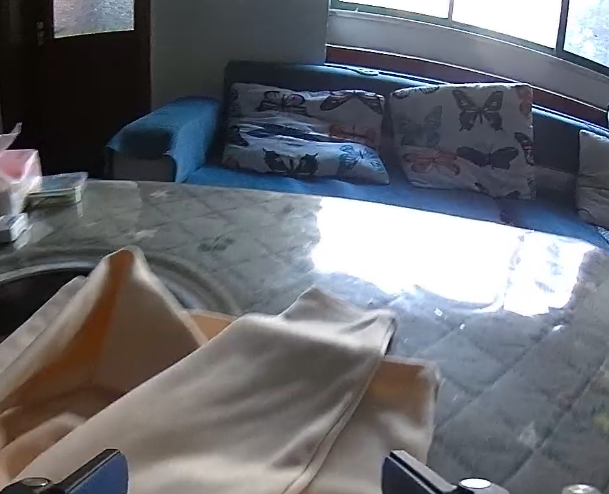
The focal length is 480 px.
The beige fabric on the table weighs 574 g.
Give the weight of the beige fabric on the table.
The beige fabric weighs 574 g.
which is nearer, the surface at (350, 116) or the cloth at (229, 411)
the cloth at (229, 411)
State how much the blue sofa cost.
Can't tell from the photo.
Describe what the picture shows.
A beige piece of fabric lies folded on a shiny grey table, with a blue sofa holding butterfly-print cushions beneath a bright window behind it.
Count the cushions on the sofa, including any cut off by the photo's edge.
There are three cushions, one of them cut off at the right edge.
is the surface at (194, 106) more distant from the lens than the surface at (408, 7)
Return a boolean.
false
